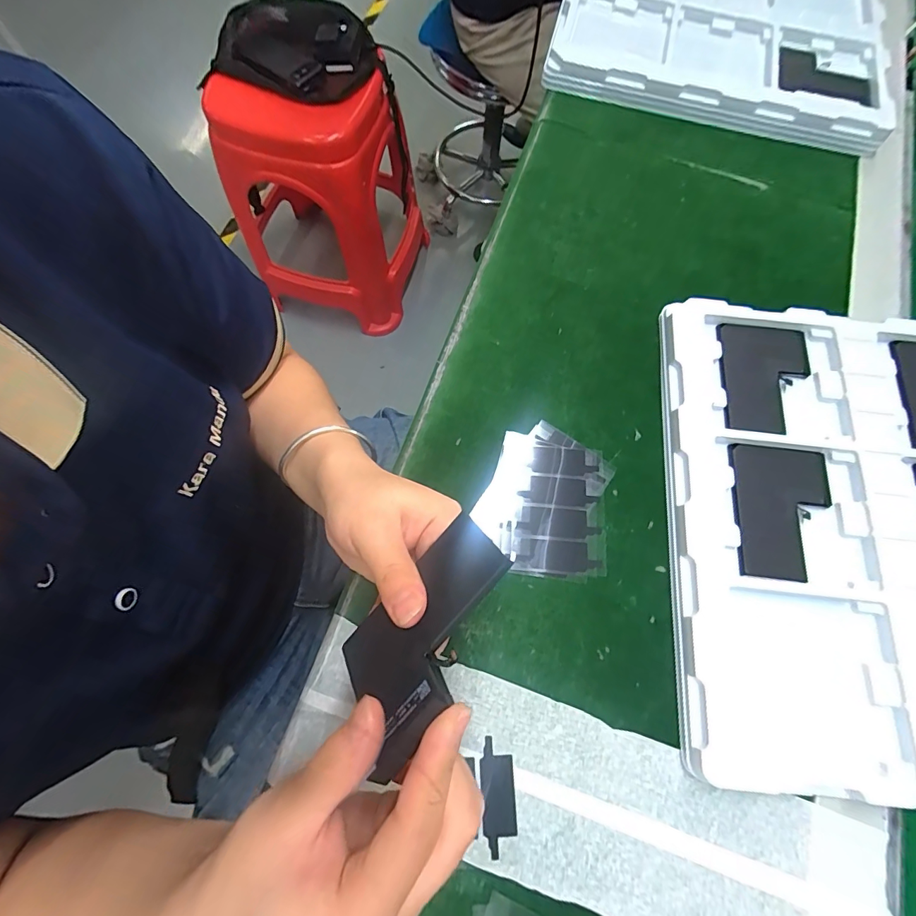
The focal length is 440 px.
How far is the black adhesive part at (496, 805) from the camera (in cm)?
24.6
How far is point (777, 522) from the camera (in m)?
0.290
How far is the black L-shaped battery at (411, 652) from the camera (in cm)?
18.5
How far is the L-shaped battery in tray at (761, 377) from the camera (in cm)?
32.4
